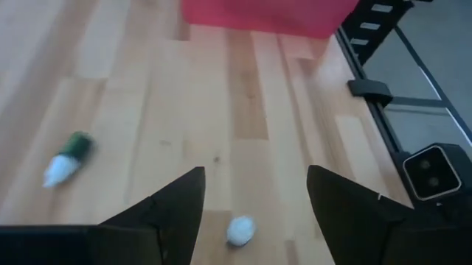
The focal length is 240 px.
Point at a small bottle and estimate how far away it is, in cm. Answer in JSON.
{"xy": [66, 162], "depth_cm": 19.9}
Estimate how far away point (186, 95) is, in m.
0.282
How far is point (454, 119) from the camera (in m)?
1.615
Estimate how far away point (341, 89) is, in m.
0.338
